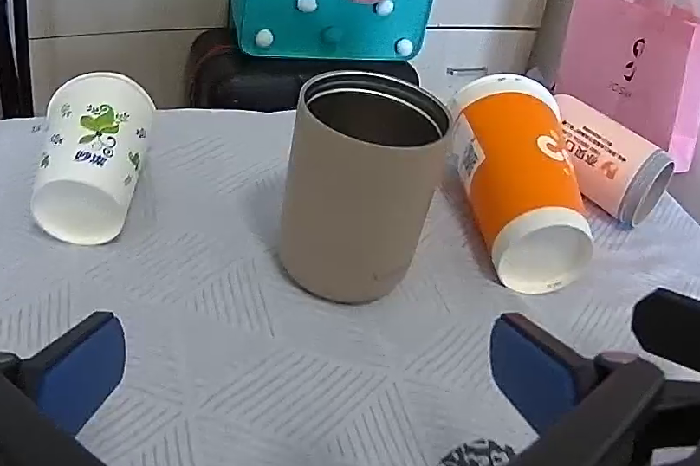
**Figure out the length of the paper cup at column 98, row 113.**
About 10.0 cm.

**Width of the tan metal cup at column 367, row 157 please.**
About 7.1 cm.

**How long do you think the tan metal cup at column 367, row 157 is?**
About 12.1 cm.

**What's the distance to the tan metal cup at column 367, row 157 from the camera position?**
About 28.3 cm.

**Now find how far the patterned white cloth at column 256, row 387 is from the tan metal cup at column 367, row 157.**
About 11.7 cm.

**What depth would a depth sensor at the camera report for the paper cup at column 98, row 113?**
About 34.5 cm.

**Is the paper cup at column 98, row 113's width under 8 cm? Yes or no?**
Yes.

